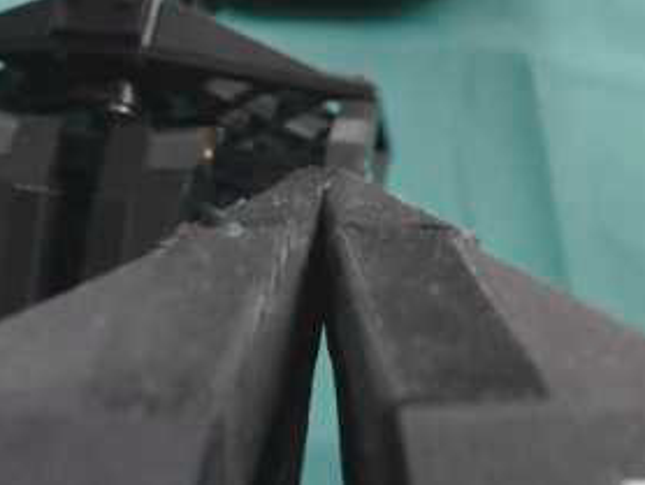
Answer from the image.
**Depth of point column 209, row 40 from the viewer (cm)?**
34.1 cm

**Depth of point column 590, row 261 from the viewer (cm)?**
53.5 cm

**Depth of point column 578, row 142 from the viewer (cm)?**
59.0 cm

**Depth of point column 219, row 80 from the viewer (cm)?**
33.9 cm

**Depth of point column 481, row 49 from the viewer (cm)?**
63.8 cm

